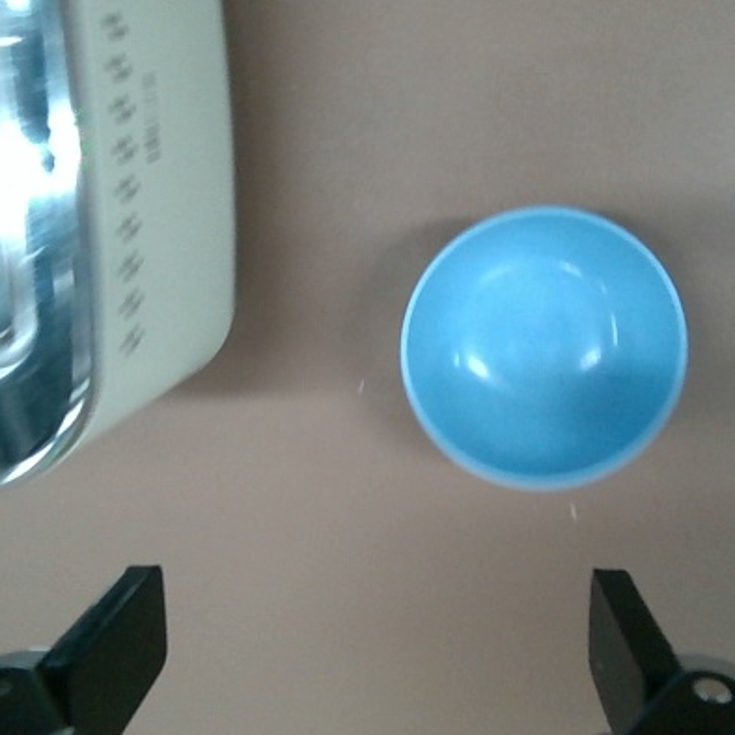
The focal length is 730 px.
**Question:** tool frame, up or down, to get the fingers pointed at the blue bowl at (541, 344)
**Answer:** Up.

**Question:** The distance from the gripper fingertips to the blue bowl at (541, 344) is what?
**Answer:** 226 millimetres.

